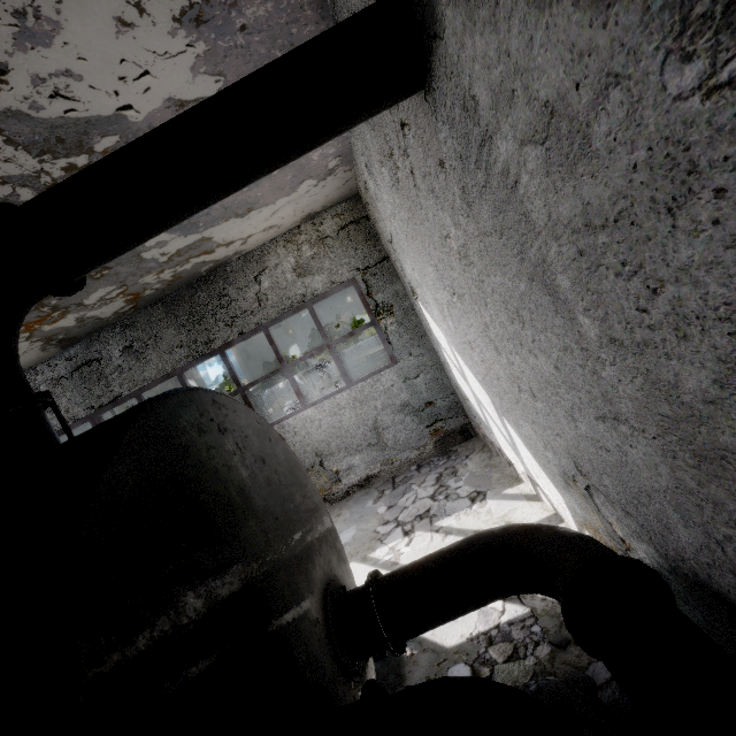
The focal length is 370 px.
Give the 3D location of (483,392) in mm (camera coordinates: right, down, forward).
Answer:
(1925, 412, 6129)

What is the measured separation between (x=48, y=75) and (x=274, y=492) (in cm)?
442

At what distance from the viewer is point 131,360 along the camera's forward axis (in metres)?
9.74

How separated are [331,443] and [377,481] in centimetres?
158

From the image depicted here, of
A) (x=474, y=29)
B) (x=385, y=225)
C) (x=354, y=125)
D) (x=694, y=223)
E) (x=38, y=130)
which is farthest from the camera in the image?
(x=385, y=225)

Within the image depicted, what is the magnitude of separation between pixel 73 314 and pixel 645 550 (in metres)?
10.5

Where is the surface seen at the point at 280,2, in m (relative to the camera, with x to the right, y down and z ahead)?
(-0.90, -3.75, 3.78)

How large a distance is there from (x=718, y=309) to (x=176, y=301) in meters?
10.5

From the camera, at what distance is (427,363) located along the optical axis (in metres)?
9.48

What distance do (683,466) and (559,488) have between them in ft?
9.10

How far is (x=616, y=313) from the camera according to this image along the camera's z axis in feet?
6.16

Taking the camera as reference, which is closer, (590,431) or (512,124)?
(512,124)

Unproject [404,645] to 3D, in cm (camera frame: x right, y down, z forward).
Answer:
(35, 267, 354)

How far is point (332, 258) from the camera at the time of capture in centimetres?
937

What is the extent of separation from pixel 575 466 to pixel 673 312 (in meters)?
2.47

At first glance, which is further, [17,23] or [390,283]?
[390,283]

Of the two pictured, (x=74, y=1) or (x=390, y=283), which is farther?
(x=390, y=283)

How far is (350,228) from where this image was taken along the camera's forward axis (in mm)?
9297

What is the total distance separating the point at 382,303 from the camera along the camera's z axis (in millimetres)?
9406

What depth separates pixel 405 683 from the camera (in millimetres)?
3889

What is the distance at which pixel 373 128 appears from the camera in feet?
15.6

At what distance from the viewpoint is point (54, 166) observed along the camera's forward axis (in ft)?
14.2

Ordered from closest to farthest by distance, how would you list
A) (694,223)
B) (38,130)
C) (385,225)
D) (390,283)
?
(694,223) → (38,130) → (385,225) → (390,283)
